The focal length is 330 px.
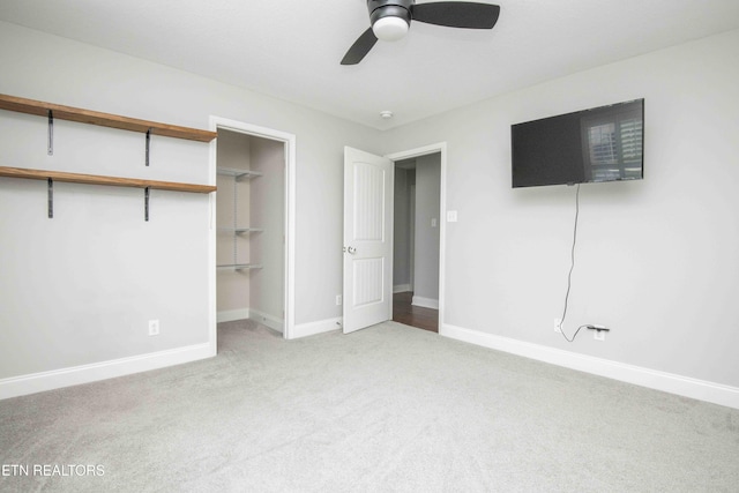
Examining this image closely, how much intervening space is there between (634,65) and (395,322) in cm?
334

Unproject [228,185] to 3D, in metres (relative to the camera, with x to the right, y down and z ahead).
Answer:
(-1.81, -0.78, 4.28)

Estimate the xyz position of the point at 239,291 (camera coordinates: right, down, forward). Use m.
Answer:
(-1.72, 0.60, 4.43)

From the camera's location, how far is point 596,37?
2256mm

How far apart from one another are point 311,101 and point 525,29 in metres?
2.07

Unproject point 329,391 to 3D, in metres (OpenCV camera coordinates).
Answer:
(-0.28, 1.02, 2.34)

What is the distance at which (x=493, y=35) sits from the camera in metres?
2.23

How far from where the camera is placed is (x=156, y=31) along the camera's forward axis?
227cm

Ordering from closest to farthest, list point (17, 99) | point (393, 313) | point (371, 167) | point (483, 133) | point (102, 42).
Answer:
point (17, 99)
point (102, 42)
point (483, 133)
point (371, 167)
point (393, 313)

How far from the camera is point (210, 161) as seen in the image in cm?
296

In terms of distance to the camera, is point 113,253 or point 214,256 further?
point 214,256

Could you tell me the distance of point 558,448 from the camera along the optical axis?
173cm

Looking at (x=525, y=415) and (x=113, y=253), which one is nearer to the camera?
(x=525, y=415)

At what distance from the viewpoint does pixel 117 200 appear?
2559mm

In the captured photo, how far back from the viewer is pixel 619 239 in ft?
8.50

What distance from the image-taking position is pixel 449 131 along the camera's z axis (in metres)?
3.64

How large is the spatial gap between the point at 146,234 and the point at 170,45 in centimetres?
143

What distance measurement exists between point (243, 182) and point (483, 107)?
3.05 m

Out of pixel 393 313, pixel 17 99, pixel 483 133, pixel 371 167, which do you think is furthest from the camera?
pixel 393 313

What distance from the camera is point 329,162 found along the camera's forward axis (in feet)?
12.7

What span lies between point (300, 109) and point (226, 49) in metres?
1.17

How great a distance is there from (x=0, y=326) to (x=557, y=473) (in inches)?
133
